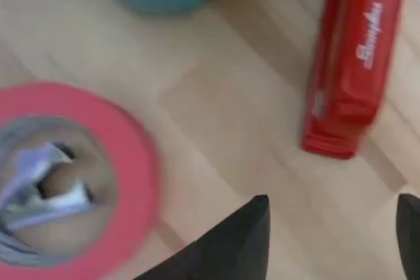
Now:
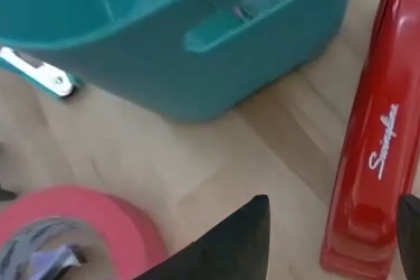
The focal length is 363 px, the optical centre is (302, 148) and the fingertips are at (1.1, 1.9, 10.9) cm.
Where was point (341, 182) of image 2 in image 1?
[332, 71]
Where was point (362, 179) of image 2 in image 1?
[352, 69]
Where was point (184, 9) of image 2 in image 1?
out of view
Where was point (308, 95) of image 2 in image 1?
out of view
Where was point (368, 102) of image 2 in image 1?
[350, 0]
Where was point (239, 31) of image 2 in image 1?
out of view
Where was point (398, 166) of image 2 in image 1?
[380, 58]
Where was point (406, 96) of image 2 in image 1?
out of view
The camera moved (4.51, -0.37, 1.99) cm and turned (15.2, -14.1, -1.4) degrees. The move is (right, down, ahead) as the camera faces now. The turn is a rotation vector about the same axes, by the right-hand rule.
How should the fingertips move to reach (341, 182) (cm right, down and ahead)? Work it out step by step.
Match in image 1: (332, 71)
Lens distortion: small
Corrected for the turn = (332, 71) rotated by (-15.2, 14.1, 1.4) degrees = (425, 169)
Disparity in x = 425 - 341 = 84 px
Pixels from centre = 425 - 302 = 123 px
Depth = (focal length * move right - pixels from centre * move ahead) / disparity = (363 * 4.51 - 123 * 1.99) / 84 = (1637.13 - 244.77) / 84 = 1392.36 / 84 = 16.6 cm
Right of the camera = (x - centre x) * depth / focal length = (341 - 302) * 16.6 / 363 = 1.8 cm
Down from the camera = (y - centre y) * depth / focal length = (182 - 148) * 16.6 / 363 = 1.6 cm
Offset = (right, down, depth) - fingertips = (1.8, 1.6, 16.6) - (1.1, 1.9, 10.9) = (0.7, -0.3, 5.7) cm
Between the fingers? no
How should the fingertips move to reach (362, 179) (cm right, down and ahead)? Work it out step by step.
Match in image 1: (352, 69)
Lens distortion: small
Corrected for the turn = (352, 69) rotated by (-15.2, 14.1, 1.4) degrees = (447, 167)
Disparity in x = 447 - 362 = 85 px
Pixels from centre = 447 - 302 = 145 px
Depth = (focal length * move right - pixels from centre * move ahead) / disparity = (363 * 4.51 - 145 * 1.99) / 85 = (1637.13 - 288.55) / 85 = 1348.58 / 85 = 15.9 cm
Right of the camera = (x - centre x) * depth / focal length = (362 - 302) * 15.9 / 363 = 2.6 cm
Down from the camera = (y - centre y) * depth / focal length = (179 - 148) * 15.9 / 363 = 1.4 cm
Offset = (right, down, depth) - fingertips = (2.6, 1.4, 15.9) - (1.1, 1.9, 10.9) = (1.5, -0.5, 5.0) cm
Between the fingers? no
